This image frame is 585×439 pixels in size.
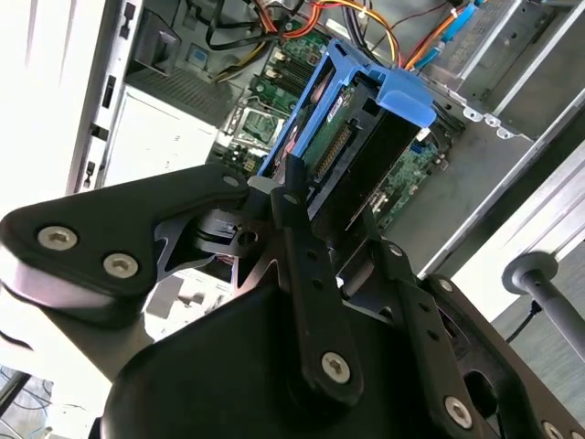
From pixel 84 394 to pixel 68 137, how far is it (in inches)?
11.14

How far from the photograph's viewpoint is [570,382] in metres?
2.001

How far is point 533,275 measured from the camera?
1.780ft

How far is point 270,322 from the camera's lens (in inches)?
2.99

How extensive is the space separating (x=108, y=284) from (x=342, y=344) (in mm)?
45

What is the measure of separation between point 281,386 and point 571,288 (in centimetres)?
206.3

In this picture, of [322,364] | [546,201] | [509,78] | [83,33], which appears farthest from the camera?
[546,201]

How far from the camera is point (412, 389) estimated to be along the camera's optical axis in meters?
0.073

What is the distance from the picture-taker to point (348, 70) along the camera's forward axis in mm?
139

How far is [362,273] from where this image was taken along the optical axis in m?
0.124

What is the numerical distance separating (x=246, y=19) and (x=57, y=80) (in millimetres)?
208

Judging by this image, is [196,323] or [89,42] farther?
[89,42]

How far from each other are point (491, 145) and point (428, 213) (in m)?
0.100

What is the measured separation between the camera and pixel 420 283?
119 mm

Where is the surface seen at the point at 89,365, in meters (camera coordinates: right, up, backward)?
(-0.035, -0.026, -0.063)

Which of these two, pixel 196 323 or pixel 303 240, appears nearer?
pixel 196 323

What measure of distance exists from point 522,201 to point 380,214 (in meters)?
0.202

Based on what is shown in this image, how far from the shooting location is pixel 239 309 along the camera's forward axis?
0.247 ft

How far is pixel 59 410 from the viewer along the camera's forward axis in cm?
206.7

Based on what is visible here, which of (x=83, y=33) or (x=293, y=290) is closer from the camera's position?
(x=293, y=290)

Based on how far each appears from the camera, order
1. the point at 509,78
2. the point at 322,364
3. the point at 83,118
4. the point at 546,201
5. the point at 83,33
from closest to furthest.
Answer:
the point at 322,364, the point at 83,33, the point at 83,118, the point at 509,78, the point at 546,201

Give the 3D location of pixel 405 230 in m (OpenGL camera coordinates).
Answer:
(0.146, -0.016, -0.463)

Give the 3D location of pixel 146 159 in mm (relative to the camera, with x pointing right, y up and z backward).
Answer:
(-127, 51, -316)
